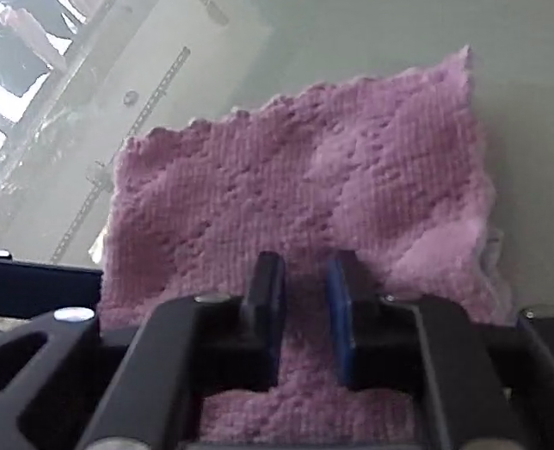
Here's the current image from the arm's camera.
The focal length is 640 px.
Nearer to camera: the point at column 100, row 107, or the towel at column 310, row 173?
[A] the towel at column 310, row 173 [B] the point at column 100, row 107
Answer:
[A] the towel at column 310, row 173
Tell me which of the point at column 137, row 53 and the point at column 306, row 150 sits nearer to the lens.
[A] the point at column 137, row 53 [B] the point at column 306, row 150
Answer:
[B] the point at column 306, row 150
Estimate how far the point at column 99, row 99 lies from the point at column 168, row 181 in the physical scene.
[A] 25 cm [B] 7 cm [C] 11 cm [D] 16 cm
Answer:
[D] 16 cm
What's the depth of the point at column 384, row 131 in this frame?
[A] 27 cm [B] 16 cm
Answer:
[B] 16 cm
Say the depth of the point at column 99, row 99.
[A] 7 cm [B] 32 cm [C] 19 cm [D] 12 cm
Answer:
[B] 32 cm
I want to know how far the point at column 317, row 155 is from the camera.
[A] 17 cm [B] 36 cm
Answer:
[A] 17 cm
